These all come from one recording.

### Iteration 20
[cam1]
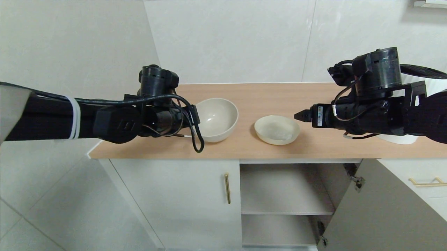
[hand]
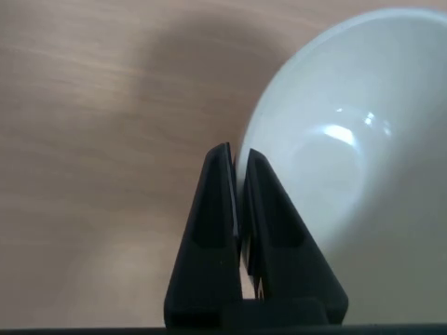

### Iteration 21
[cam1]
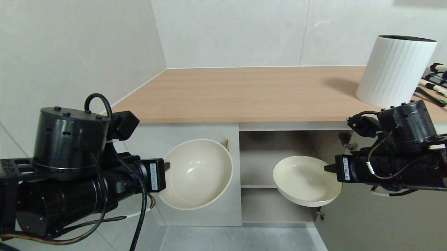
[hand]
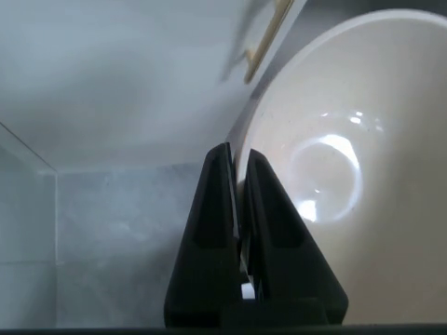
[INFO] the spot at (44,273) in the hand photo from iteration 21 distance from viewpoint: 26.7 inches
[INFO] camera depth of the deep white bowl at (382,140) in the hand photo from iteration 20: 6.5 inches
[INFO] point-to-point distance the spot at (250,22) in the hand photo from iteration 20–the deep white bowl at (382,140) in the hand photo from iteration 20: 4.7 inches
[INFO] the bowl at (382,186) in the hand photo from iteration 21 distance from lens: 6.8 inches
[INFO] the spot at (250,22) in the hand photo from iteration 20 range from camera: 8.4 inches
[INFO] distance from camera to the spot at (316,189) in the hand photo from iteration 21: 6.6 inches
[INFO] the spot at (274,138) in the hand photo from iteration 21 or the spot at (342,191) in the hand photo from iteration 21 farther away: The spot at (342,191) in the hand photo from iteration 21
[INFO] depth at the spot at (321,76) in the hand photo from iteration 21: 5.4 inches
